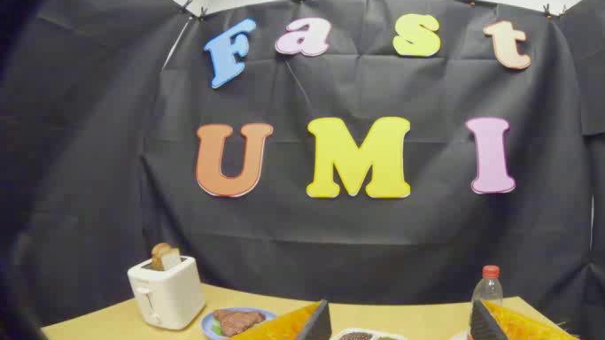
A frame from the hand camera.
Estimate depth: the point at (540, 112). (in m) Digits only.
0.756
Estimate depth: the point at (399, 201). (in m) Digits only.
0.901
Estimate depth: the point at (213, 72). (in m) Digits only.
1.159
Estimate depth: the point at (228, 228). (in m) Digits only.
1.025
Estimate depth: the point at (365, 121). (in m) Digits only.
0.966
